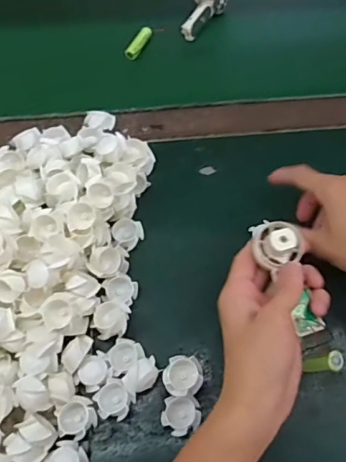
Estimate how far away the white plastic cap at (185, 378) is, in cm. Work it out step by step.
Edges: (161, 375), (203, 375)
True span ≈ 3.5 cm
Span in the image = 203 - 161 = 42 px
Focal length ≈ 480 px
Distance from the camera = focal length · true span / span in the image = 480 · 3.5 / 42 = 40.0 cm
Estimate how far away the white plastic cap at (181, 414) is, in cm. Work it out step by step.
Edges: (181, 396), (181, 437)
True span ≈ 3.4 cm
Span in the image = 437 - 396 = 41 px
Distance from the camera = focal length · true span / span in the image = 480 · 3.4 / 41 = 39.8 cm
